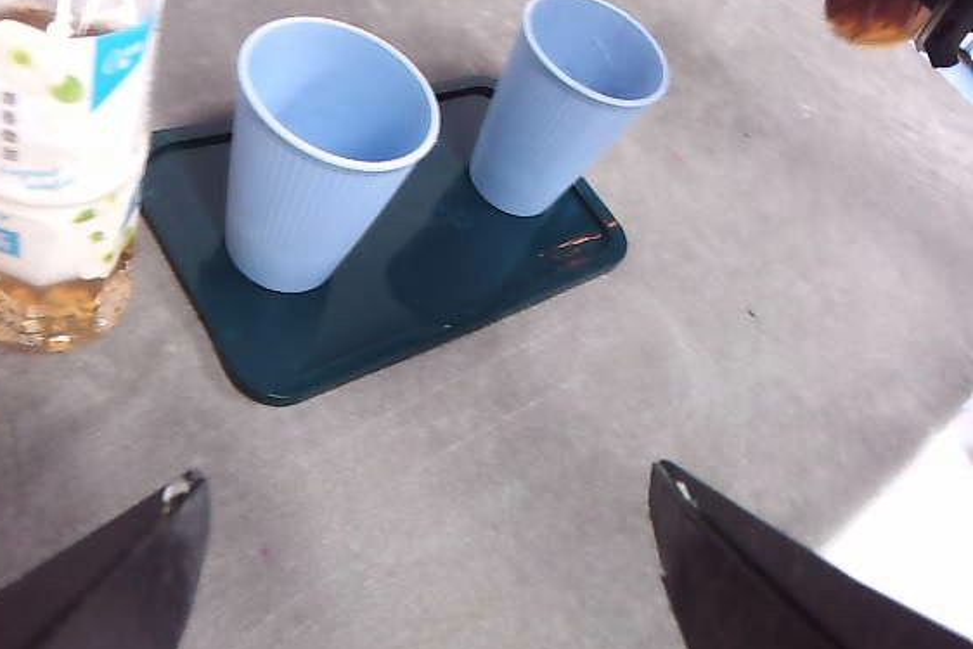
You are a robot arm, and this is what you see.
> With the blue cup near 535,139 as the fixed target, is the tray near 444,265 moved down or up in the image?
up
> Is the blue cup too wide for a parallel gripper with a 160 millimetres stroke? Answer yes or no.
No
